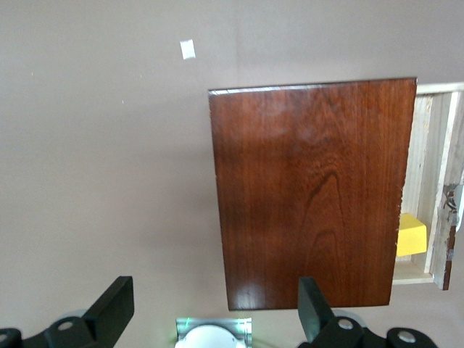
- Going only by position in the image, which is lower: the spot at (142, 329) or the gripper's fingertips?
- The spot at (142, 329)
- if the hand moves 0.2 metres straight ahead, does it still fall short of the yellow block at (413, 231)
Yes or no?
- Yes
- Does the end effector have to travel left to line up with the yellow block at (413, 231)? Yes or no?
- No
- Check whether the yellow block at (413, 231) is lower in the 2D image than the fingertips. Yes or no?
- No
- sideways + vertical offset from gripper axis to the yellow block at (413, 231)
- Right: 0.295 metres, then down: 0.049 metres
